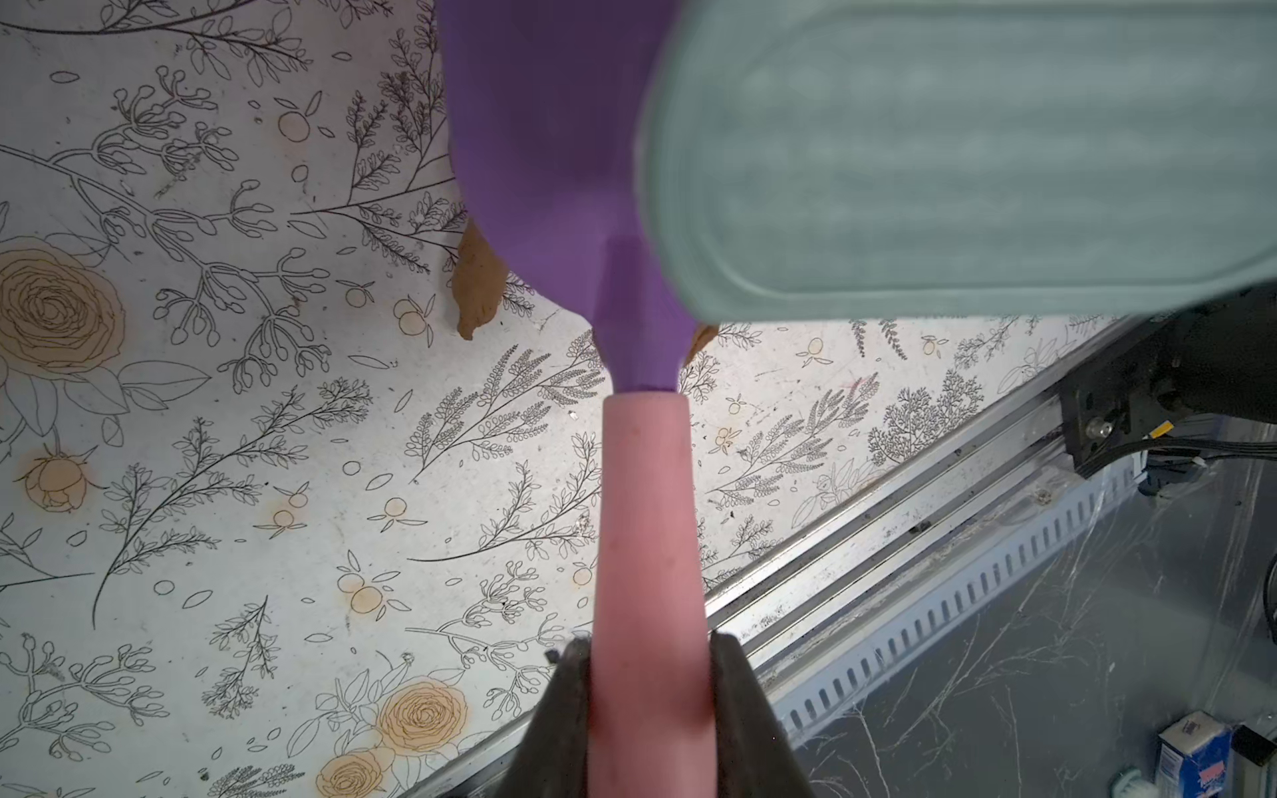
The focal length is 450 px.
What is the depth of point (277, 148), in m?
0.154
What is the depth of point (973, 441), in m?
0.279
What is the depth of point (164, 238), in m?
0.151
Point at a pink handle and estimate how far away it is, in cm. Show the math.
Location: (649, 650)
Edge pixels: (595, 594), (703, 594)
Size in the image = 703 − 595 = 108 px
Real size ≈ 1.9 cm
Distance from the camera = focal length × real size ÷ size in the image = 450 × 1.9 ÷ 108 = 7.9 cm
